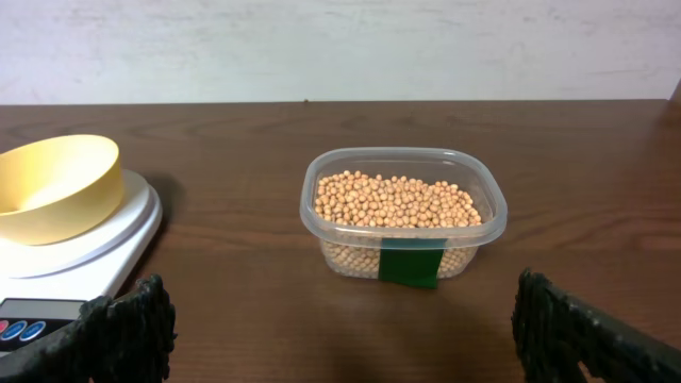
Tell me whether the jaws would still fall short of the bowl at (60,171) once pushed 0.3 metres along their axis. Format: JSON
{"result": false}
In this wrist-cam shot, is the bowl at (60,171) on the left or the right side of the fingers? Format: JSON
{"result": "left"}
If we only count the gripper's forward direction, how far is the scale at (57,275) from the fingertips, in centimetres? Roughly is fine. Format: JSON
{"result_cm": 15}
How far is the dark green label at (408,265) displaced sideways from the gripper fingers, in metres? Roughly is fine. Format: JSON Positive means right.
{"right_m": 0.06}
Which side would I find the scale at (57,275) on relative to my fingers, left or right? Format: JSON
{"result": "left"}
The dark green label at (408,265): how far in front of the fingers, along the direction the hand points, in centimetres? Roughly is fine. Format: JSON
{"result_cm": 15}
